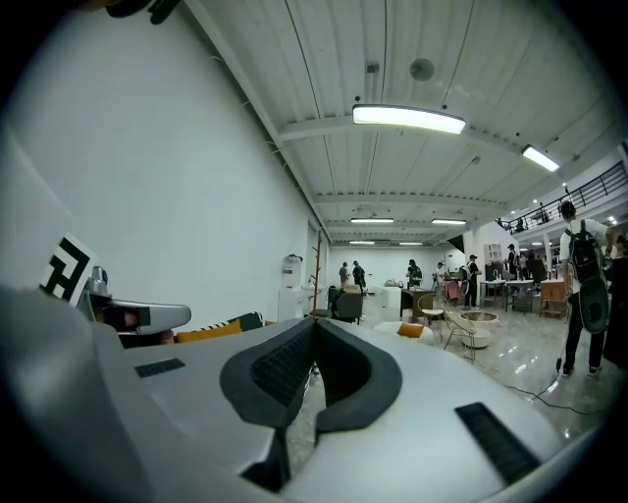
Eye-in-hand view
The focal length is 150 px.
what depth is the spot at (315, 205) at
11.9 ft.

what depth is the spot at (237, 118) at
3.7 ft.

what depth is the spot at (250, 201) at
4.9 ft.

what depth is the spot at (345, 134) at
5.7 ft.

what depth is the spot at (446, 290) at
13.2 ft.

